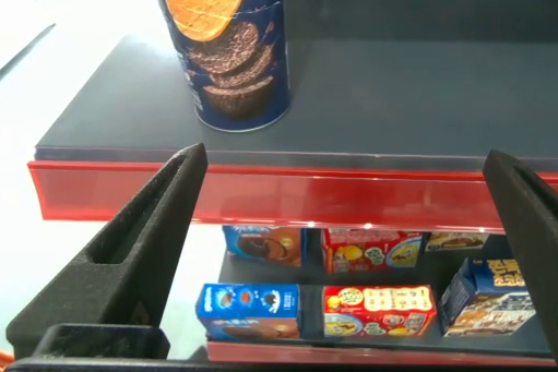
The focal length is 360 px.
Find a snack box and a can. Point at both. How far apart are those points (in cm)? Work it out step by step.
Snack box: pixel (368, 311), depth ≈ 46.4 cm
Can: pixel (223, 13), depth ≈ 17.7 cm
Difference across the image ≈ 27.9 cm
Depth difference = 46.4 - 17.7 = 28.7 cm
Total distance = √(difference across the image² + depth difference²) = √(27.9² + 28.7²) = 40.0 cm
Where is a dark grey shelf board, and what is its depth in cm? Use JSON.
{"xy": [451, 68], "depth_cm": 27.2}
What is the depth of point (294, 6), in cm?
35.2
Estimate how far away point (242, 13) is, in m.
0.179
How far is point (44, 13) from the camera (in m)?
2.329
